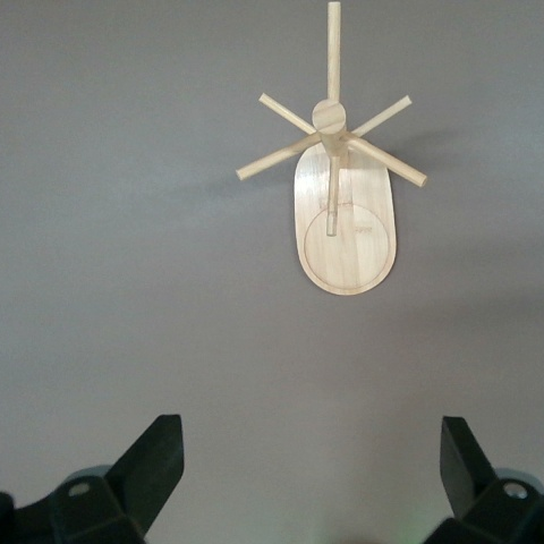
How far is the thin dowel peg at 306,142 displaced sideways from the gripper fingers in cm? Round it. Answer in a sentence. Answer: The left-right offset of the thin dowel peg at 306,142 with respect to the end effector is 2 centimetres left.
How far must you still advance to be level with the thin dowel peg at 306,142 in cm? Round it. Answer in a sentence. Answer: The thin dowel peg at 306,142 lies ahead of the gripper tips, along the gripper axis, by 22 centimetres.
